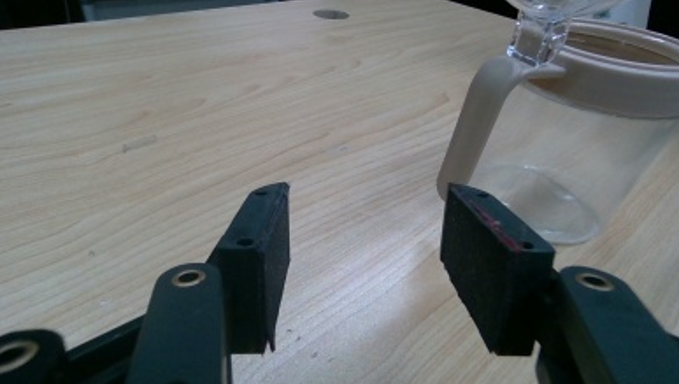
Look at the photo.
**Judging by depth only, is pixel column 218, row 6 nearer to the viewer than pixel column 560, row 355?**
no

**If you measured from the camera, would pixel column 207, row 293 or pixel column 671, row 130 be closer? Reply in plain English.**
Pixel column 207, row 293 is closer to the camera.

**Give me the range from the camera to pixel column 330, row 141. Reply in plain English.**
Depth: 263 mm.

